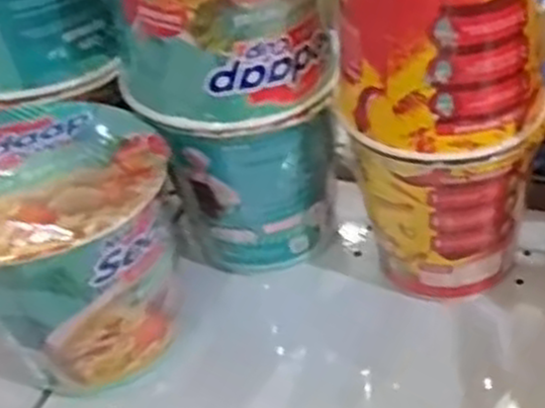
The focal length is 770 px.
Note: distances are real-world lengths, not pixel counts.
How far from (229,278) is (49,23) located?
0.155 metres

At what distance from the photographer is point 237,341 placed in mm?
438

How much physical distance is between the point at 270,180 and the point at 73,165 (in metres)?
0.089

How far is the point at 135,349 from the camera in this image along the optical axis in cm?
40.7

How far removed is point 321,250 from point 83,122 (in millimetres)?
147

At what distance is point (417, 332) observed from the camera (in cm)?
41.8

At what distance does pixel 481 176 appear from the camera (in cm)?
36.1

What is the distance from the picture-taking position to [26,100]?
436mm

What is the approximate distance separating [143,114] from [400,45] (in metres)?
0.138

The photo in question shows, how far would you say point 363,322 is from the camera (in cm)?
42.9

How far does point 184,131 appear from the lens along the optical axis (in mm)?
401

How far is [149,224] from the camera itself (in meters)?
0.376

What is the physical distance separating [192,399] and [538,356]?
178 millimetres

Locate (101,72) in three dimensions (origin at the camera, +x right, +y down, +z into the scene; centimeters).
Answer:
(-7.8, -6.5, 43.8)

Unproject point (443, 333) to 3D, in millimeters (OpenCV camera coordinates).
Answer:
(92, 71, 414)

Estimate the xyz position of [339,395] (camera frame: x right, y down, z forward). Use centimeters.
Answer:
(3.5, 9.8, 40.1)

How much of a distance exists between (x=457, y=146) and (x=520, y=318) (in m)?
0.122

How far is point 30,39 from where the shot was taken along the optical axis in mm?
418
